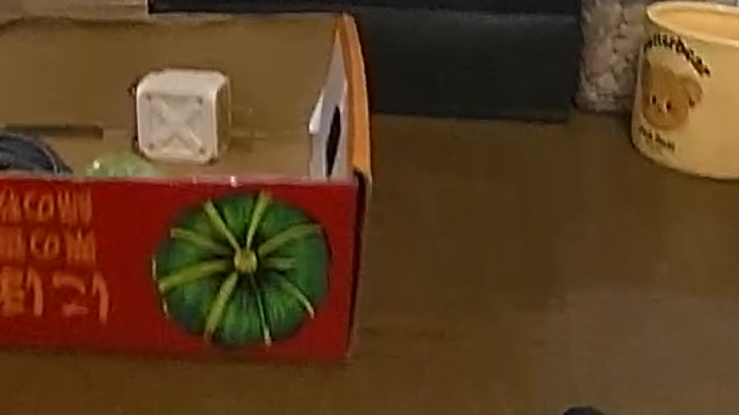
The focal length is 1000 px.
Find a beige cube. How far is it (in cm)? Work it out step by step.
Pixel: (182, 110)
Edges: (135, 115), (228, 115)
Size in the image = 228 - 135 = 93 px
True size ~ 4.8 cm
Depth = focal length * true size / size in the image = 1000 * 4.8 / 93 = 51.6 cm
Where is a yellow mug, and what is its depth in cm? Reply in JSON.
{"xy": [726, 74], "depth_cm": 46.3}
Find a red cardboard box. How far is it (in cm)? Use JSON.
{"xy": [234, 255], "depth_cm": 32.1}
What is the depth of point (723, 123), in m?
0.471
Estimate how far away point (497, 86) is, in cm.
56.6
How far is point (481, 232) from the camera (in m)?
0.432
